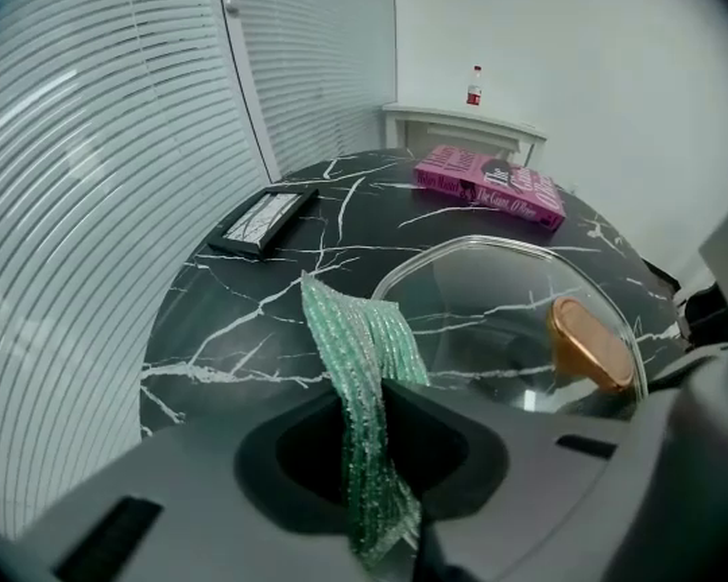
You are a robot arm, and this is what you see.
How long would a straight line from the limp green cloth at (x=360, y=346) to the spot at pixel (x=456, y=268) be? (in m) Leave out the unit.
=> 0.153
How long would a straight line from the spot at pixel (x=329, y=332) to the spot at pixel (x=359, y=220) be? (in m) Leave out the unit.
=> 0.203
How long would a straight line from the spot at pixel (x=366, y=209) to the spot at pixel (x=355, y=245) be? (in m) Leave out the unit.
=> 0.079
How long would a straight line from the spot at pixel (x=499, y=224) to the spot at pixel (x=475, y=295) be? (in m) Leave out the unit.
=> 0.143
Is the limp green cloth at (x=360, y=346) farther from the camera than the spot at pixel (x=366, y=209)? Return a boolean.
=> false
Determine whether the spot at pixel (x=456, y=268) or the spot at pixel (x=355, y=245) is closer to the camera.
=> spot at pixel (x=456, y=268)
